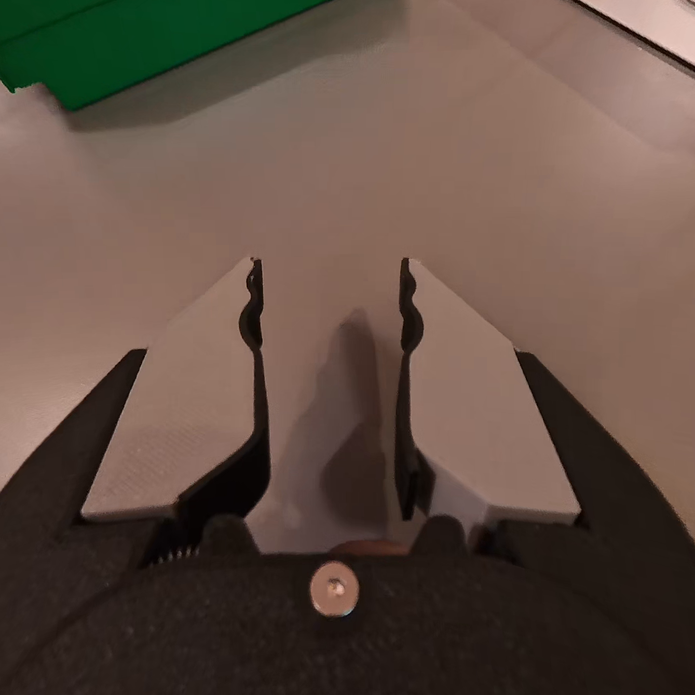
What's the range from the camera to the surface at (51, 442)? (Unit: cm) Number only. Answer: 7
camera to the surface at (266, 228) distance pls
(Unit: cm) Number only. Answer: 21
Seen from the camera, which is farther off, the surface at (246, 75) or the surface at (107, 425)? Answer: surface at (246, 75)
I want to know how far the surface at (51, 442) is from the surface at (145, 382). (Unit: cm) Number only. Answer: 2
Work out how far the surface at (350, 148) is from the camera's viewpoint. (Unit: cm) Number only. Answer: 23
